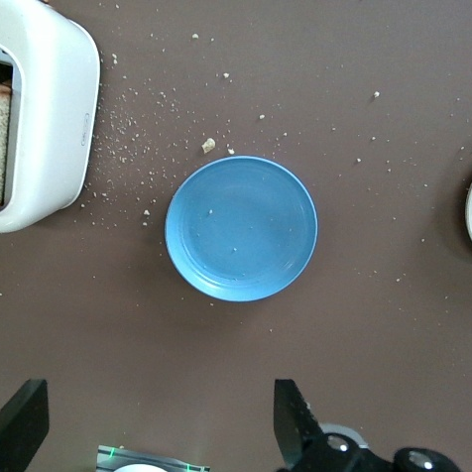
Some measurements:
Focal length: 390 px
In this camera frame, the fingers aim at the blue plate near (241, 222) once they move up.
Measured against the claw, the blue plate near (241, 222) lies right.
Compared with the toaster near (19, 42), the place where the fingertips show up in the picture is lower.
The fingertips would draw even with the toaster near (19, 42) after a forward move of 7 inches.
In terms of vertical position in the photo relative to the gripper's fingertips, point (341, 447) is further down.
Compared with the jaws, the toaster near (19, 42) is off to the left.
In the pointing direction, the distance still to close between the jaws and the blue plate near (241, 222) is 14 inches.
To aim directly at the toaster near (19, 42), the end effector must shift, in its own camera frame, up.
